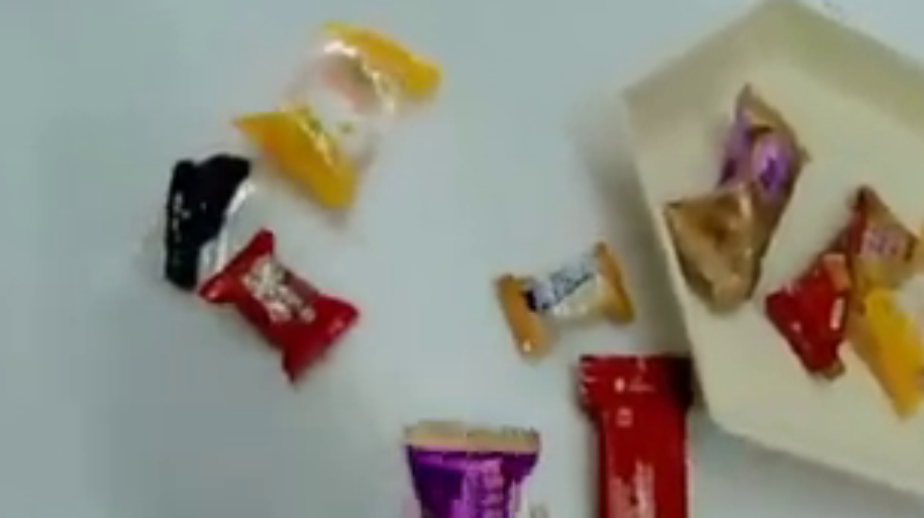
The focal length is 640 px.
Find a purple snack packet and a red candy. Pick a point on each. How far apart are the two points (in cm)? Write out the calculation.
Purple snack packet: at (471, 471), depth ≈ 13.0 cm
Red candy: at (301, 319), depth ≈ 19.2 cm
Difference in the image plane ≈ 6.0 cm
Depth difference = 19.2 − 13.0 = 6.2 cm
Distance = √(difference in the image plane² + depth difference²) = √(6.0² + 6.2²) = 8.6 cm
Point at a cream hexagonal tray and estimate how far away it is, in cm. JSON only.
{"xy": [880, 119], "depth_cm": 25.2}
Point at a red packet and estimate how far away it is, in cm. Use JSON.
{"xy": [637, 395], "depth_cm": 19.0}
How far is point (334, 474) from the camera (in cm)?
18.2
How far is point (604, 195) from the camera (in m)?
0.228
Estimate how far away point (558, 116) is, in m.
0.242
